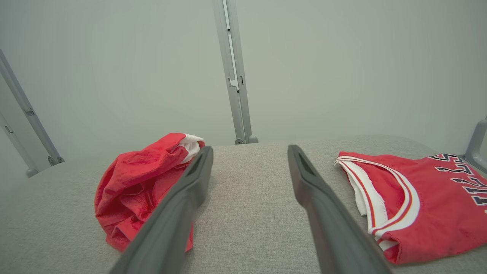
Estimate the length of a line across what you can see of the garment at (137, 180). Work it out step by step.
Physical span ≈ 15.3 cm
Edges: (102, 227), (173, 133)
Span in the image = √((173 - 102)² + (227 - 133)²) = 118 px
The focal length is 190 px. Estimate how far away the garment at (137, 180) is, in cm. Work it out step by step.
Distance = focal length × physical span / span in the image = 190 × 15.3 / 118 = 24.6 cm
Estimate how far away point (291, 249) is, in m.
0.221
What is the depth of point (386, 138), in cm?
45.1
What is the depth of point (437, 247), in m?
0.180
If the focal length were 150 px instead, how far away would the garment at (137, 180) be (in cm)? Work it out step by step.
Distance = focal length × physical span / span in the image = 150 × 15.3 / 118 = 19.4 cm
